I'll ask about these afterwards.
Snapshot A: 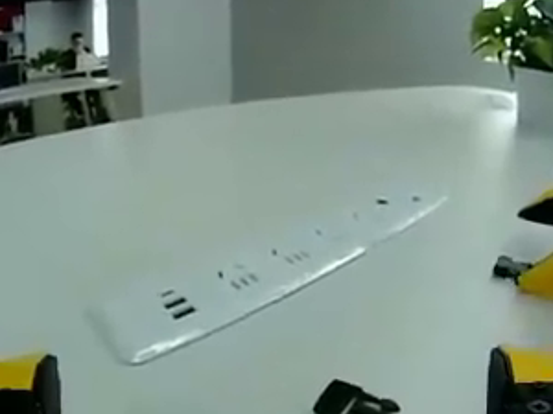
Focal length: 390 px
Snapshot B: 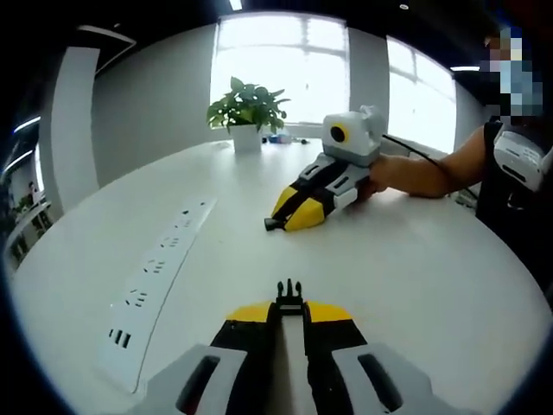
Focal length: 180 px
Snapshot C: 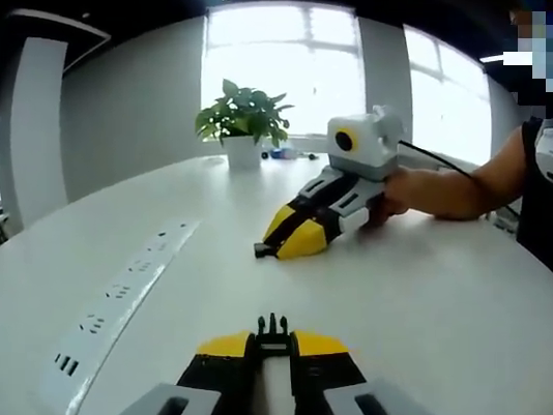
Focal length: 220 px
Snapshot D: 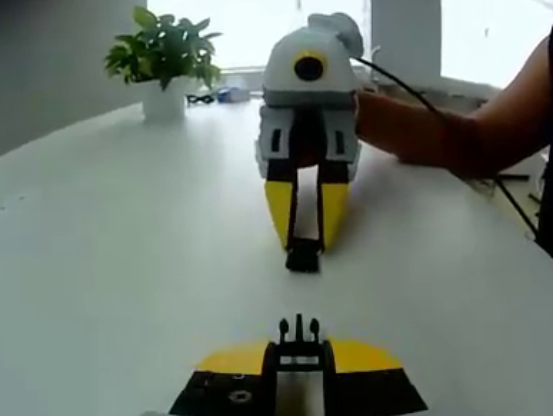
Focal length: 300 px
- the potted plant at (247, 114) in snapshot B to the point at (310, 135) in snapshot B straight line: 1650 millimeters.
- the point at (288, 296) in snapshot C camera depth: 161 millimeters.
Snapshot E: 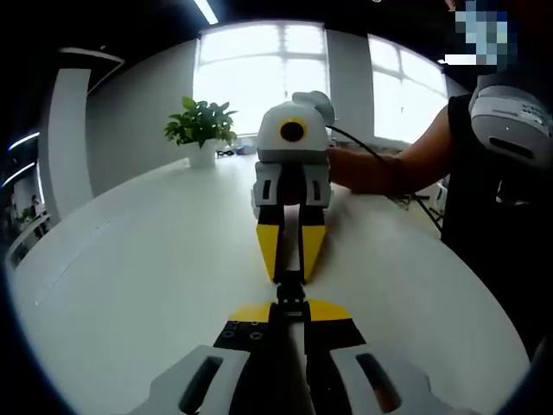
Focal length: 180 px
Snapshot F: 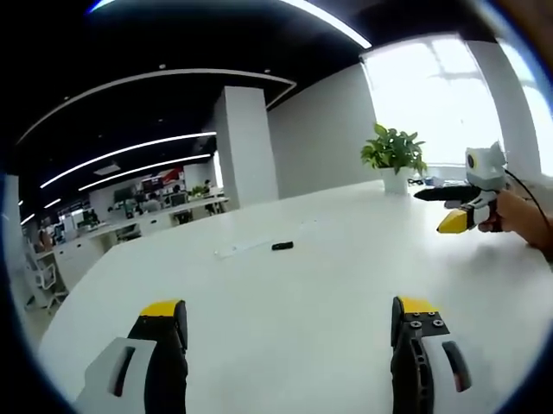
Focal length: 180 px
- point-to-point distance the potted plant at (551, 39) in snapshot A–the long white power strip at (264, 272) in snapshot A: 703 millimeters.
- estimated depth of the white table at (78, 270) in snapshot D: 199 millimeters.
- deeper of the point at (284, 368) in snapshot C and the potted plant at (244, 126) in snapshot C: The potted plant at (244, 126) in snapshot C.
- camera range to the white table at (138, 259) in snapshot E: 175 millimeters.
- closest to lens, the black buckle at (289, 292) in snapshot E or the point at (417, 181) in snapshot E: The black buckle at (289, 292) in snapshot E.
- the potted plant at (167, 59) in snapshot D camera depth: 727 millimeters.
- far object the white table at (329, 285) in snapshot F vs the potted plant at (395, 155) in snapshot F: The potted plant.
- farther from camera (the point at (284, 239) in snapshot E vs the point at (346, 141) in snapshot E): The point at (346, 141) in snapshot E.
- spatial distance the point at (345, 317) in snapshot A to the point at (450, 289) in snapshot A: 72 millimeters.
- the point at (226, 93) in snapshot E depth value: 1834 millimeters.
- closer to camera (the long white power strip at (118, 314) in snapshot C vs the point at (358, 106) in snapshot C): The long white power strip at (118, 314) in snapshot C.
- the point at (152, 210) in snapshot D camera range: 292 millimeters.
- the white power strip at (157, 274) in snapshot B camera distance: 145 millimeters.
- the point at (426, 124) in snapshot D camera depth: 343 millimeters.
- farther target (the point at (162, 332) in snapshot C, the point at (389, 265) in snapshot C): The point at (389, 265) in snapshot C.
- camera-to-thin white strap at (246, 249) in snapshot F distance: 380 millimeters.
